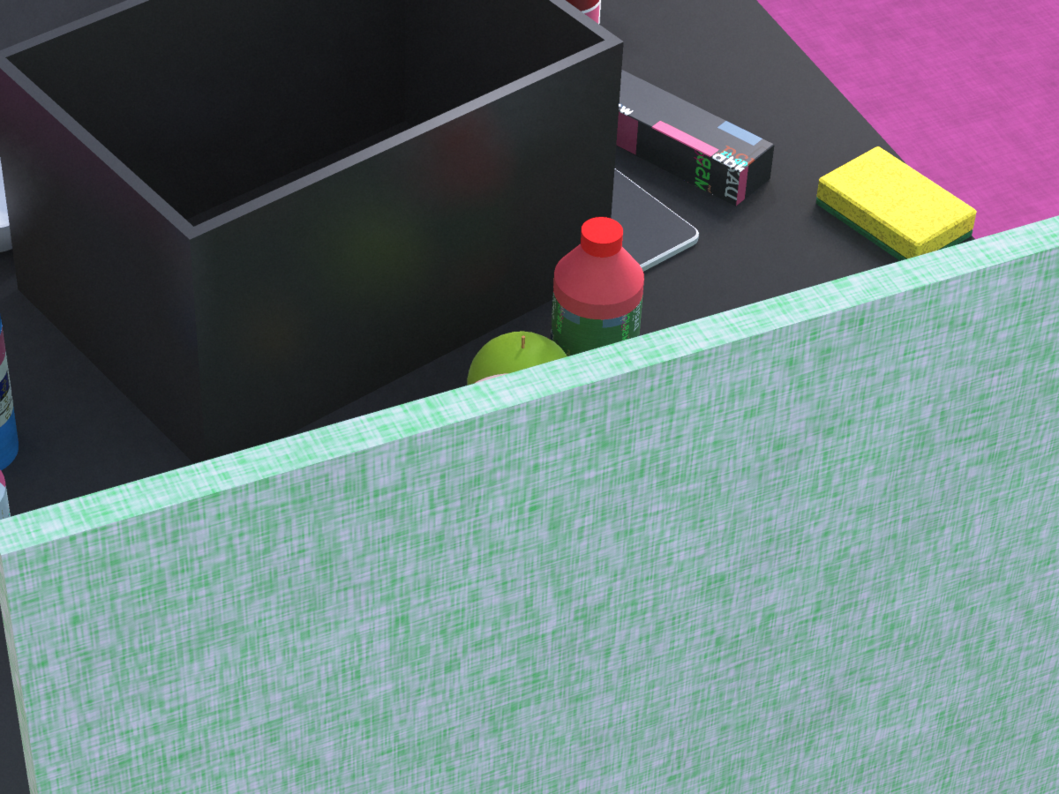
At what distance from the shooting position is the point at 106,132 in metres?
1.937

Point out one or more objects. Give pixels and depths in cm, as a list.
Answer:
- box [691, 141]: 208.9 cm

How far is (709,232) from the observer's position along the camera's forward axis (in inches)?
81.18

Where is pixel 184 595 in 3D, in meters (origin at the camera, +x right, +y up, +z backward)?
(-0.151, -0.087, -1.122)

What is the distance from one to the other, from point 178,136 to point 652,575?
0.853m

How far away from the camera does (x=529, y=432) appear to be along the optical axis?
1152 millimetres

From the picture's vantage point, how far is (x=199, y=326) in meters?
1.743

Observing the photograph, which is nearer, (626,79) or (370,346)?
(370,346)

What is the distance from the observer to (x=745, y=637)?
1.328m

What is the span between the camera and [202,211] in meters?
2.053

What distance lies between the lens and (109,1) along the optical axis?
2273mm

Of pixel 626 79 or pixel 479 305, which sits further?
pixel 626 79

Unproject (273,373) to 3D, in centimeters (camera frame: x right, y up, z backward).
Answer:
(-18.3, 1.7, -182.2)

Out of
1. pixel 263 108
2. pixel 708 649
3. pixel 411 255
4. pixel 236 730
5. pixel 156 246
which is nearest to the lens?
pixel 236 730

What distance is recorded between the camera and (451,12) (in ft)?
6.641

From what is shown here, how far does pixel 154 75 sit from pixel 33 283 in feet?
0.605

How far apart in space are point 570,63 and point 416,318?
0.723ft

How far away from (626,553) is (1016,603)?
11.45 inches
